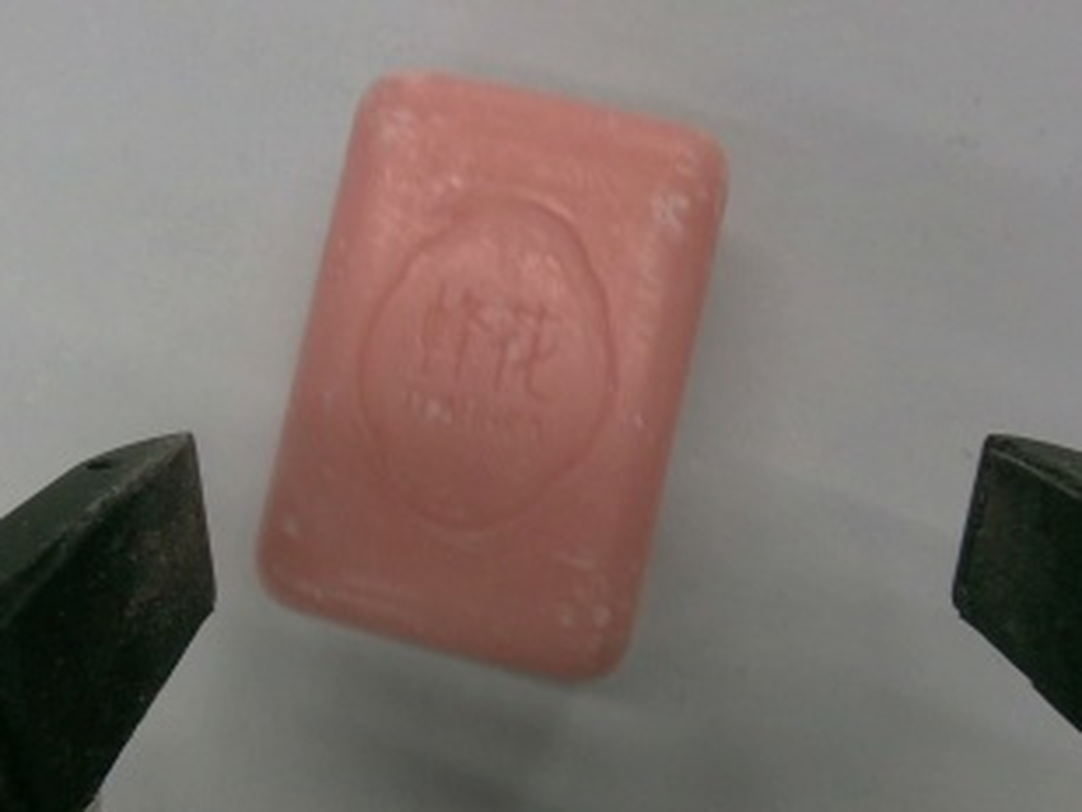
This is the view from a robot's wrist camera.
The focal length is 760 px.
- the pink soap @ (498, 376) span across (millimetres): 49
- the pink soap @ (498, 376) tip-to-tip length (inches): 2.8
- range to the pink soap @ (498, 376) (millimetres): 97
